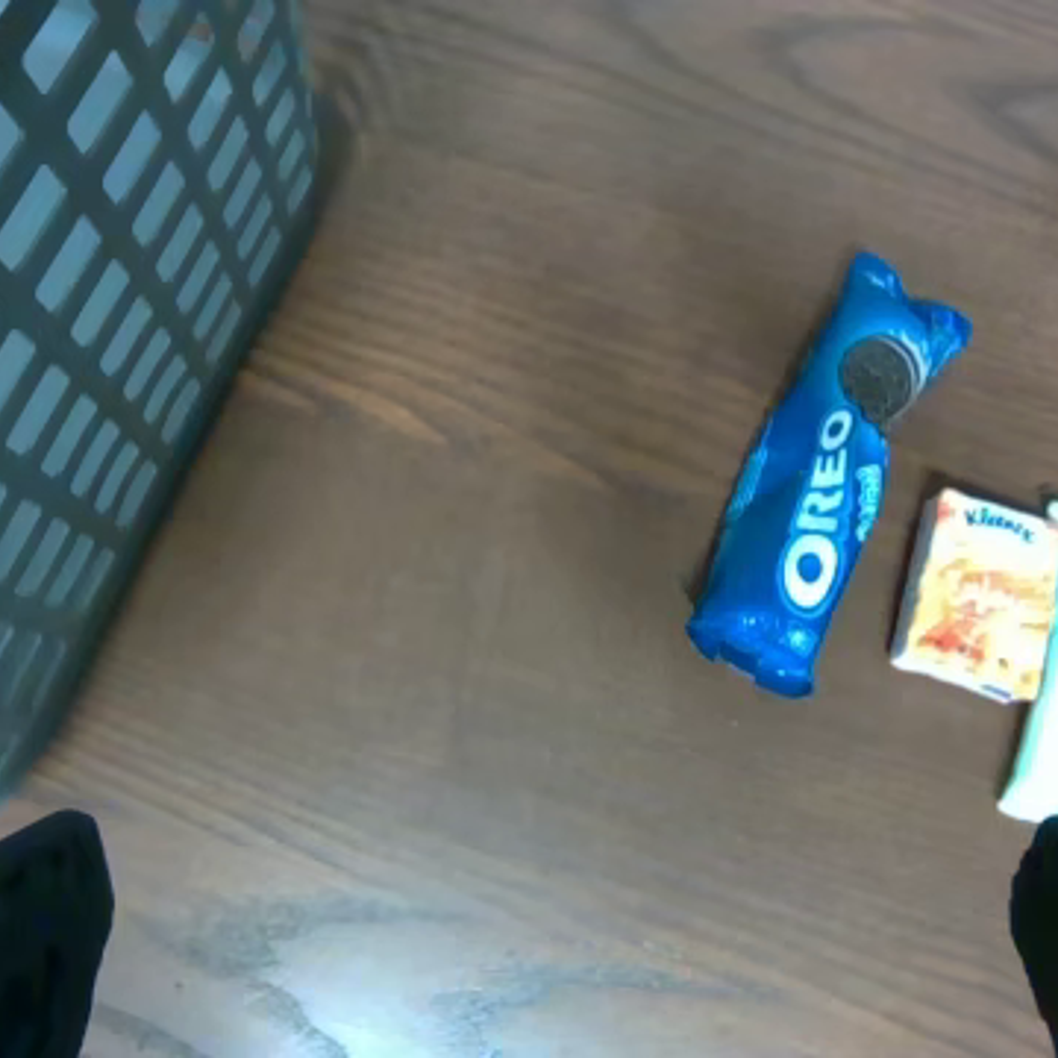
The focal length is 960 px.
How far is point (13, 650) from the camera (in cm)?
31.8
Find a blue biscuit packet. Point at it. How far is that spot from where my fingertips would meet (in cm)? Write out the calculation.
Where the fingertips would meet: pixel (547, 866), depth ≈ 9.5 cm
Blue biscuit packet: pixel (800, 512), depth ≈ 37.9 cm
Forward = object depth - fingertip depth = 37.9 - 9.5 = 28.4 cm
Right of the fingertips ≈ 9.8 cm
Down from the fingertips ≈ -4.0 cm
Distance = √(forward² + right² + down²) = √(28.4² + 9.8² + (-4.0)²) = 30.3 cm
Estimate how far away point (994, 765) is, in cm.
38.4
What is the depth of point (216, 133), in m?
0.309
